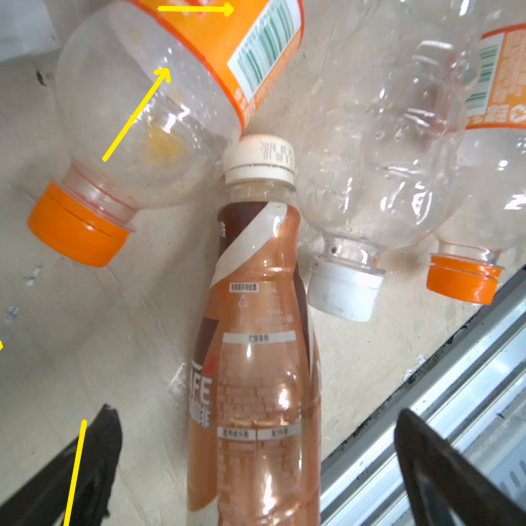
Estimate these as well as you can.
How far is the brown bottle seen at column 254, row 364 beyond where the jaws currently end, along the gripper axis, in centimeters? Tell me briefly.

Looks like 2 centimeters.

